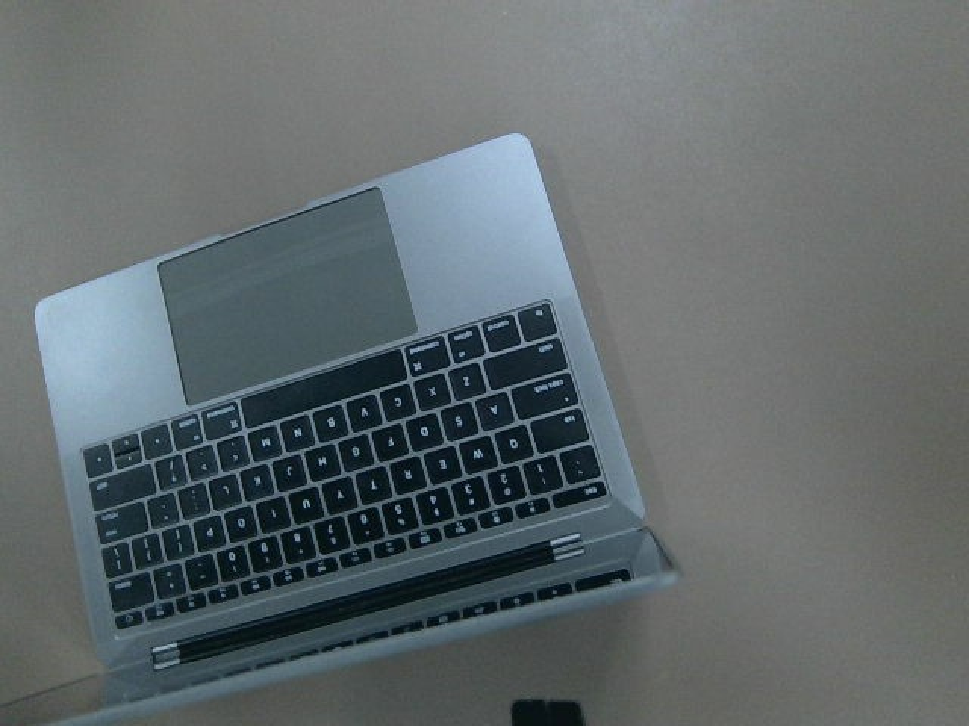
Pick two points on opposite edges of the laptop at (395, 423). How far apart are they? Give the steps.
Real size ≈ 30.3 cm
Edges: (73, 530), (595, 357)
Size in the image = sqrt((595 - 73)^2 + (530 - 357)^2) = 550 px
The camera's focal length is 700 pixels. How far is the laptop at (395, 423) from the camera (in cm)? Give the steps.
Distance from the camera = focal length * real size / size in the image = 700 * 30.3 / 550 = 38.6 cm
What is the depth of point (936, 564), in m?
0.32
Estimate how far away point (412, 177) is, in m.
0.38
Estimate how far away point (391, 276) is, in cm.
37.2
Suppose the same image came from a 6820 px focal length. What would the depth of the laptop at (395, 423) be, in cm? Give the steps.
Distance from the camera = focal length * real size / size in the image = 6820 * 30.3 / 550 = 375.7 cm
